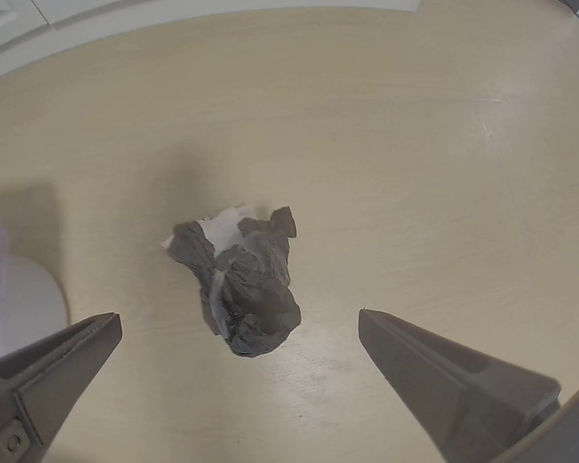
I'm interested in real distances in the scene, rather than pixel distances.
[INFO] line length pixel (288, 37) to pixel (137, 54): 29.1 cm.
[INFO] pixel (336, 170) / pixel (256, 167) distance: 10.8 cm.
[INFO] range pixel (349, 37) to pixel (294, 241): 39.5 cm.
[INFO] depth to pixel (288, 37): 38.5 cm.
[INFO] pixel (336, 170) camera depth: 34.2 cm.
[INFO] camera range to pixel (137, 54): 34.9 cm.
